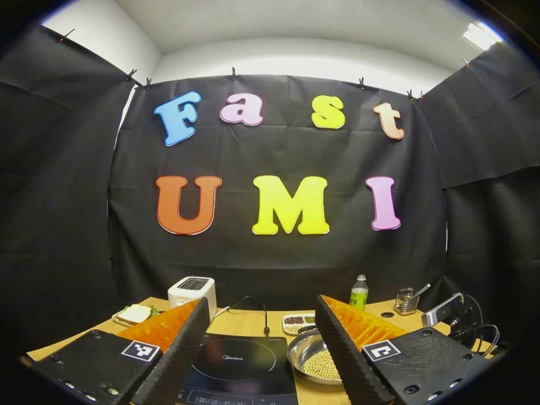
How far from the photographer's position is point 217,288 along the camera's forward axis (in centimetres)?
82.1

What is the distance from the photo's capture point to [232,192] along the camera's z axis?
0.91m

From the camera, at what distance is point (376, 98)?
103.3 centimetres

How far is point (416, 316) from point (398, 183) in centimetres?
70.2

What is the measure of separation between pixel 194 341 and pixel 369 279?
0.94 meters

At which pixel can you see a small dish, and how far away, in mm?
(299, 323), 574 mm

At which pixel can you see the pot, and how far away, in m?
[309, 362], 0.307 m

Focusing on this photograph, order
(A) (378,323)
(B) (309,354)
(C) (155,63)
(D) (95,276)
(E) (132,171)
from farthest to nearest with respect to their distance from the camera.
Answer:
1. (C) (155,63)
2. (E) (132,171)
3. (D) (95,276)
4. (B) (309,354)
5. (A) (378,323)

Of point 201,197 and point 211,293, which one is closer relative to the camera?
point 211,293

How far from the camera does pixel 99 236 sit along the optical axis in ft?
2.33

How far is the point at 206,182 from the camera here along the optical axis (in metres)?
0.91

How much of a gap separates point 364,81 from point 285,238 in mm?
1277

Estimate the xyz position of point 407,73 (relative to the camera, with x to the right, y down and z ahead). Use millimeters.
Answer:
(1272, -1368, 1279)

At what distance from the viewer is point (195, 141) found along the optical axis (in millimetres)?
950

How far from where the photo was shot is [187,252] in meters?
0.84

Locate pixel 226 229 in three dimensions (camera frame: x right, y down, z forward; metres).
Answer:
(-0.184, 0.127, 0.874)

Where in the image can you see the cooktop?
(236, 370)

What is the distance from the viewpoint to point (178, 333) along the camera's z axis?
0.276 feet

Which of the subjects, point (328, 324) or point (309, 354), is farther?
point (309, 354)

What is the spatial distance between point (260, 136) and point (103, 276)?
1.06 metres
